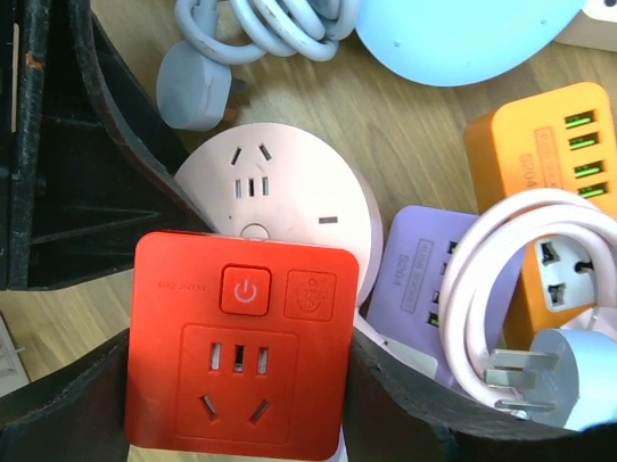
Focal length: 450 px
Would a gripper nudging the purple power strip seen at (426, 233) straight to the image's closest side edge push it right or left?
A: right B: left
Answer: A
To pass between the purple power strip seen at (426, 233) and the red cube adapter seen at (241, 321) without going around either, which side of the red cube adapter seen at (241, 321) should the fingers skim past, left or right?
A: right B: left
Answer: A
